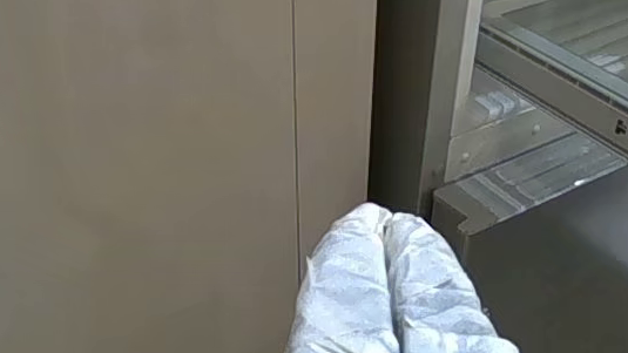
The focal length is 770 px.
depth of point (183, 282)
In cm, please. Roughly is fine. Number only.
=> 58
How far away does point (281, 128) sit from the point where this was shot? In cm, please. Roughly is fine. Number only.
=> 55
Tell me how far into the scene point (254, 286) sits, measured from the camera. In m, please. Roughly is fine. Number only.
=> 0.63
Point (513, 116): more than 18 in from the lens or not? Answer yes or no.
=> yes
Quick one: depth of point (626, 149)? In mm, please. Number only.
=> 554
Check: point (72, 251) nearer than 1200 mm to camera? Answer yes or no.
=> yes
